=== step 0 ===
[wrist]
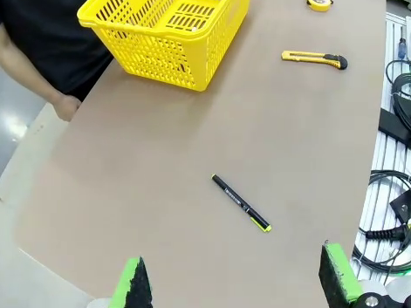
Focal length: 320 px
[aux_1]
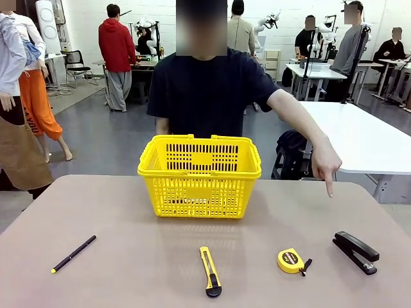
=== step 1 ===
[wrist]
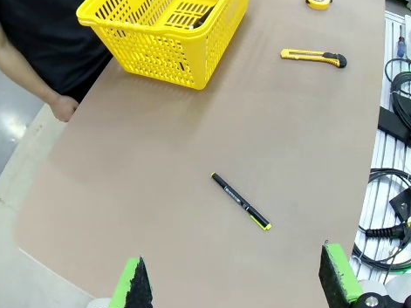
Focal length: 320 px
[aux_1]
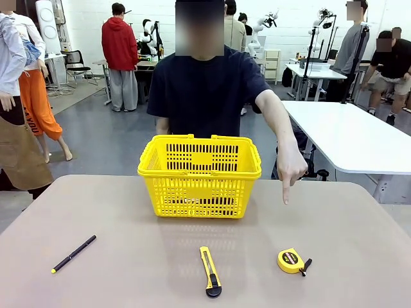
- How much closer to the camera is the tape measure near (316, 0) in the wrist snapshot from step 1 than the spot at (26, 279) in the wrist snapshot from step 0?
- 63.1 centimetres
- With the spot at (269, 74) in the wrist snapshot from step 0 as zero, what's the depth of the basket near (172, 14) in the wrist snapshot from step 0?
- approx. 10.9 centimetres
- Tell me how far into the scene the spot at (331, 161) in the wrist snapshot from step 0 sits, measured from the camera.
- approx. 53.3 centimetres
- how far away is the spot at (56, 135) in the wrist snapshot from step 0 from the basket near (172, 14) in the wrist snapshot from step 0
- approx. 126.4 centimetres
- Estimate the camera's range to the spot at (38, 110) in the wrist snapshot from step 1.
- approx. 186.7 centimetres
